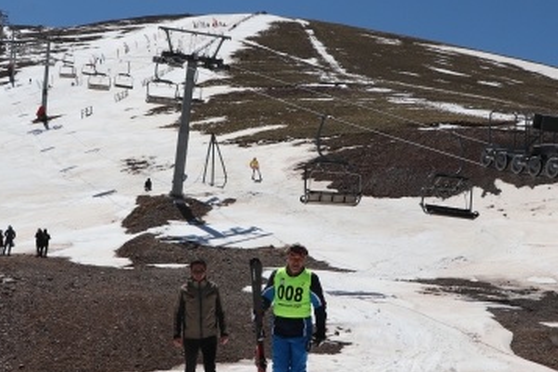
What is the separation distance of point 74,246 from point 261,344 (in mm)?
21218

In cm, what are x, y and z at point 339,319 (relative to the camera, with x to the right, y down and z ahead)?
(132, 290, 1702)

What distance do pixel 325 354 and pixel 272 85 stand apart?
57124 mm

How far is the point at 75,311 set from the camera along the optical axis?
15310mm

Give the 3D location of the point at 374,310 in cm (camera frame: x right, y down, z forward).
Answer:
(225, 294, 1856)

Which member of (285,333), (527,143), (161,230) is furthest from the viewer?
(161,230)

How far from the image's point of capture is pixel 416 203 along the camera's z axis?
34568 mm

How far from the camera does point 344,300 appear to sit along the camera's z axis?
19.4m

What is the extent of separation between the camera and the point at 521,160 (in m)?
16.4

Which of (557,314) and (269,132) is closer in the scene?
(557,314)

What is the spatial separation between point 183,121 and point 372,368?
74.4ft

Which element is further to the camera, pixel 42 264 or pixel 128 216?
pixel 128 216

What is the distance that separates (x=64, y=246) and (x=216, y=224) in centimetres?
618

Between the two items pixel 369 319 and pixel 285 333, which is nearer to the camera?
pixel 285 333

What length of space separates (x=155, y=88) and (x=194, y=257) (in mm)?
46666

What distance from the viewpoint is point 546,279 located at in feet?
85.9

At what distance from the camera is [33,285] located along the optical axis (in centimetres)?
1725

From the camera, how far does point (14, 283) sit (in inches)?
668

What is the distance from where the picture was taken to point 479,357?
14.7 m

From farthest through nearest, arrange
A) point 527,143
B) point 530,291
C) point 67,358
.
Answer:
point 530,291, point 527,143, point 67,358

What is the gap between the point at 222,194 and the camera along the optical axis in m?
37.3

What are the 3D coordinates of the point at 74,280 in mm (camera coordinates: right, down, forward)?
(-4969, 2293, 18941)

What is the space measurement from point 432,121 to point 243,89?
24.5m
